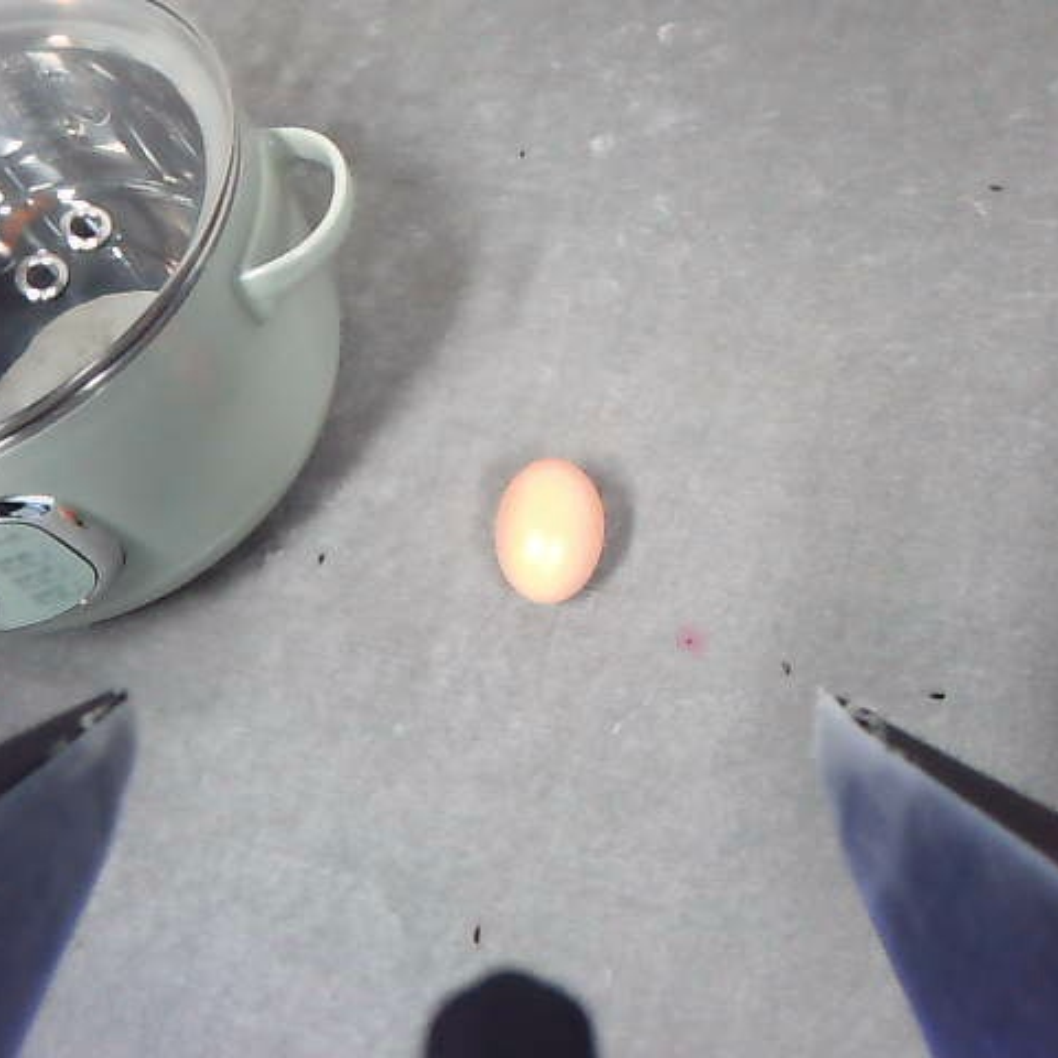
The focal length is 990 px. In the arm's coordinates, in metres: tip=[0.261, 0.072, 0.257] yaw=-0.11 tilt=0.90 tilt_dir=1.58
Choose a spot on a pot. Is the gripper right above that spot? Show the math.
Pot: pixel (47, 474)
Where the gripper would land: (589, 950)
Error right in the picture ≈ -0.164 m
Error up in the picture ≈ 0.129 m
Picture right, in the arm's axes = (cos(yaw), sin(yaw)) = (cos(-0.11), sin(-0.11)) = (0.994, -0.110)
Picture up, in the arm's axes = (-sin(yaw), cos(yaw)) = (0.110, 0.994)
Move = error right * picture right + error up * picture up = -0.164 * (0.994, -0.110) + 0.129 * (0.110, 0.994) = (-0.149, 0.146) m
New position = tip + move = (0.261, 0.072) + (-0.149, 0.146) = (0.112, 0.218) m
Distance to move = sqrt((-0.149)^2 + 0.146^2) = 0.209 m
Lined up (within 0.02 m)? 0.209 >= 0.02, so no
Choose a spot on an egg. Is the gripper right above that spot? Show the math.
Egg: pixel (552, 505)
Where the gripper would land: (589, 950)
Error right in the picture ≈ -0.007 m
Error up in the picture ≈ 0.150 m
Picture right, in the arm's axes = (cos(yaw), sin(yaw)) = (cos(-0.11), sin(-0.11)) = (0.994, -0.110)
Picture up, in the arm's axes = (-sin(yaw), cos(yaw)) = (0.110, 0.994)
Move = error right * picture right + error up * picture up = -0.007 * (0.994, -0.110) + 0.150 * (0.110, 0.994) = (0.010, 0.150) m
New position = tip + move = (0.261, 0.072) + (0.010, 0.150) = (0.271, 0.222) m
Distance to move = sqrt(0.010^2 + 0.150^2) = 0.150 m
Lined up (within 0.02 m)? 0.150 >= 0.02, so no
